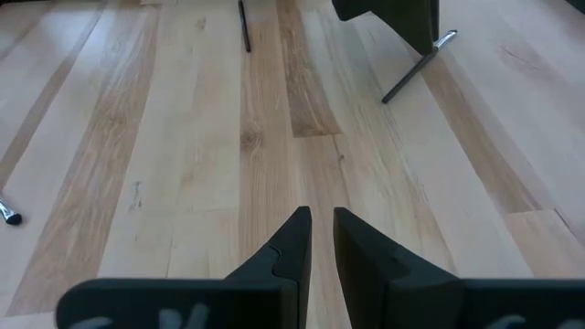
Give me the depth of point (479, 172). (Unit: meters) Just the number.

0.218

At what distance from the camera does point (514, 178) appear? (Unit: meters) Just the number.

0.214

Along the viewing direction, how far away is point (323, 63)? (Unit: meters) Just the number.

0.299

